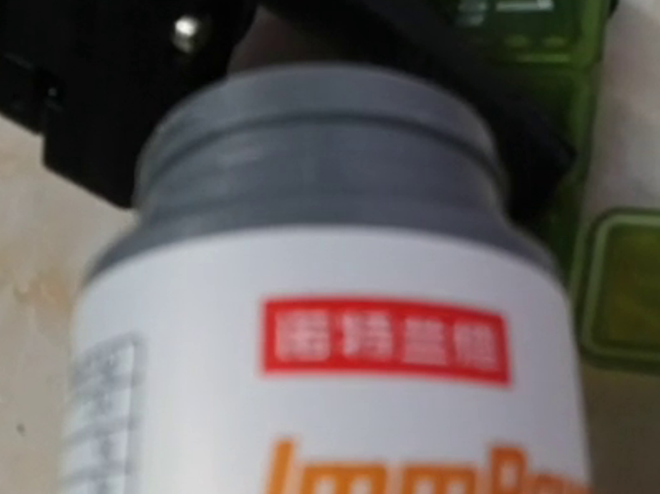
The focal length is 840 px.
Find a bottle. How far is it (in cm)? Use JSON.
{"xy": [325, 435], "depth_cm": 5.8}
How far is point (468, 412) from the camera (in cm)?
6.1
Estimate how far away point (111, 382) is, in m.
0.066
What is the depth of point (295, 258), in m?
0.063
